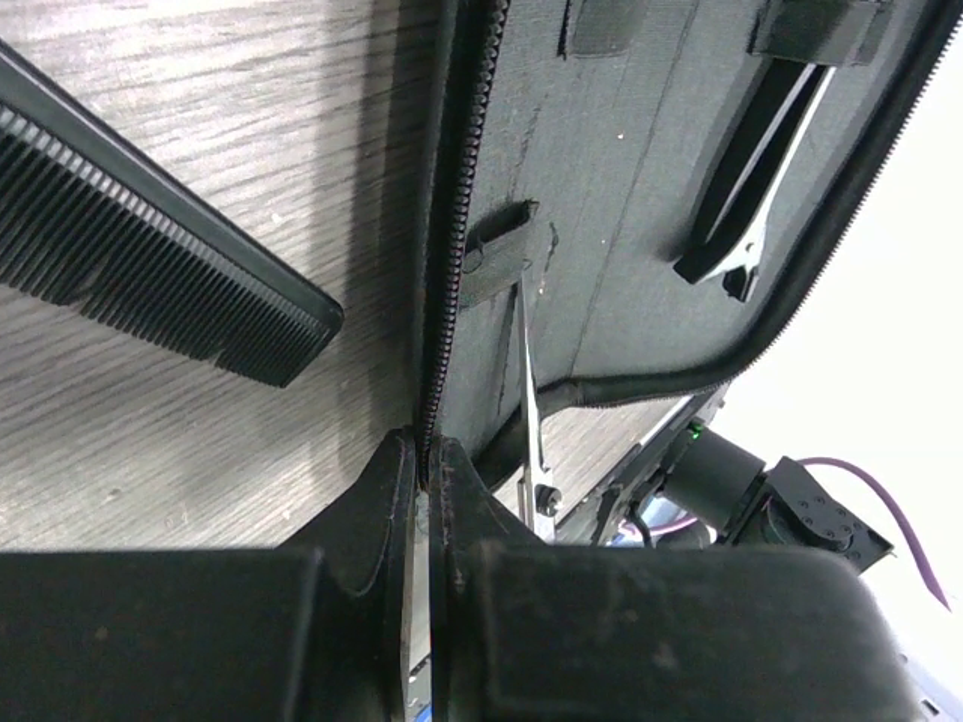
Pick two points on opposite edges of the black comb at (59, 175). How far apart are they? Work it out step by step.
Real size ≈ 2.4 cm
Endpoints: (11, 285), (88, 111)
Apparent size = sqrt((88 - 11)^2 + (285 - 111)^2) = 190 px
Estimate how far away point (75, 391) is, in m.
0.10
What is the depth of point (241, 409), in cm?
12.7
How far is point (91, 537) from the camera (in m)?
0.11
